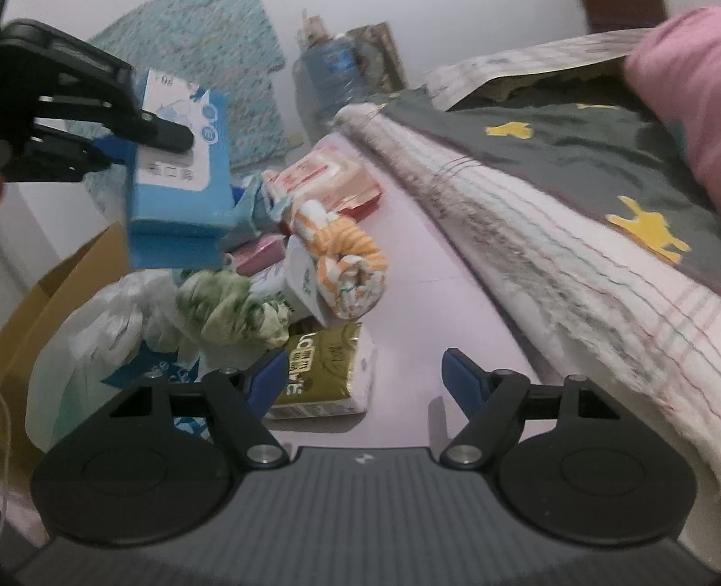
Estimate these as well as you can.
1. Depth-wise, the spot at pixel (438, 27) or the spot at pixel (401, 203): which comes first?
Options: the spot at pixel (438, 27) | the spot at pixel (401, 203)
the spot at pixel (401, 203)
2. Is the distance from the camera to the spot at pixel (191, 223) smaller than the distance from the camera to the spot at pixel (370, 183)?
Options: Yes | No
Yes
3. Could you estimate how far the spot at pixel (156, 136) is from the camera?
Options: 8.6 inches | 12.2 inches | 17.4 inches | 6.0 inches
6.0 inches
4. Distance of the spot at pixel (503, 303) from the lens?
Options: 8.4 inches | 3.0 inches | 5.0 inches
8.4 inches
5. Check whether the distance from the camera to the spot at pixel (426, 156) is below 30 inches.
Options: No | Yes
Yes
